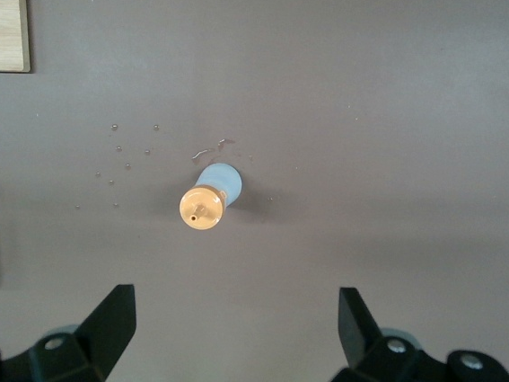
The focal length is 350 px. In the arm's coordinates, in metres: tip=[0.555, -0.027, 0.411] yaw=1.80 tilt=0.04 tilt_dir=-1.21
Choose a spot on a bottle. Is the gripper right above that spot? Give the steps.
Bottle: pixel (208, 195)
Where the gripper would land: (264, 173)
Gap right in the picture ≈ -0.063 m
Gap up in the picture ≈ -0.004 m
Picture right, in the arm's axes = (cos(yaw), sin(yaw)) = (cos(1.80), sin(1.80)) = (-0.227, 0.974)
Picture up, in the arm's axes = (-sin(yaw), cos(yaw)) = (-0.974, -0.227)
Move = gap right × picture right + gap up × picture up = -0.063 × (-0.227, 0.974) + (-0.004) × (-0.974, -0.227) = (0.018, -0.060) m
Target = tip + move = (0.555, -0.027) + (0.018, -0.060) = (0.573, -0.087) m
Length of the move = √(0.018² + (-0.060)²) = 0.063 m
Lined up (within 0.02 m)? 0.063 ≥ 0.02, so no
